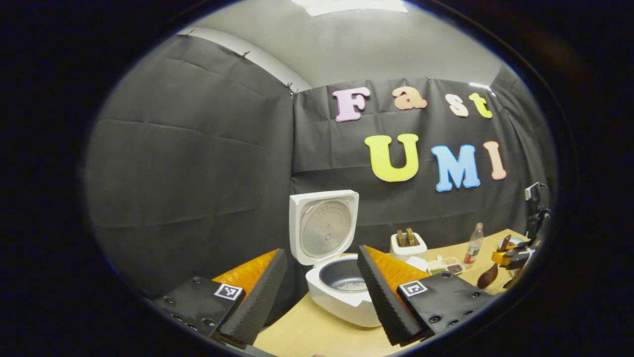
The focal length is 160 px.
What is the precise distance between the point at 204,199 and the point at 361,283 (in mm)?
733

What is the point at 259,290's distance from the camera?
0.071 metres

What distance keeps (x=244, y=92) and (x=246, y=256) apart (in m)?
1.088

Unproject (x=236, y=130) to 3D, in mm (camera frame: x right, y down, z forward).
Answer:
(-441, -310, 738)

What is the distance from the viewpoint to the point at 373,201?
90.9 cm

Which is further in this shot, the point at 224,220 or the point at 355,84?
the point at 355,84

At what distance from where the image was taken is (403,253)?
0.466 m

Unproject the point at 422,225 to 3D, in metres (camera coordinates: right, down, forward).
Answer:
(0.634, 0.309, 0.775)

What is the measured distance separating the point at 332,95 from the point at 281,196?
98.0 cm

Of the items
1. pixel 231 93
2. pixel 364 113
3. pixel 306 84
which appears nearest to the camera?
pixel 231 93

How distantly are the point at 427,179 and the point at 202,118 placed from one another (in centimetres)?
127.0

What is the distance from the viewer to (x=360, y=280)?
0.452 meters

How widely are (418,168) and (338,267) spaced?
0.772 metres

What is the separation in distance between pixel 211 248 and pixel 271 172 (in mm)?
617

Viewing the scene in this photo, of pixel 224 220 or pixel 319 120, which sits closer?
pixel 224 220

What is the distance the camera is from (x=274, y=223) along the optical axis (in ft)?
2.999

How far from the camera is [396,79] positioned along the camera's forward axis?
90.4cm

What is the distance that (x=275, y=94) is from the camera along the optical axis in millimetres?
1057

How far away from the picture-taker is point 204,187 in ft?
1.841

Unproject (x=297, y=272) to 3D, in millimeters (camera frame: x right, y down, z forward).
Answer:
(-148, 757, 965)

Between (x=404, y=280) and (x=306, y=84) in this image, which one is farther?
(x=306, y=84)

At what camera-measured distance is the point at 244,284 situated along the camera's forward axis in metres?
0.075

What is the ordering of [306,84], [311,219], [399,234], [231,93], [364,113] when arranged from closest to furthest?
1. [311,219]
2. [399,234]
3. [231,93]
4. [364,113]
5. [306,84]
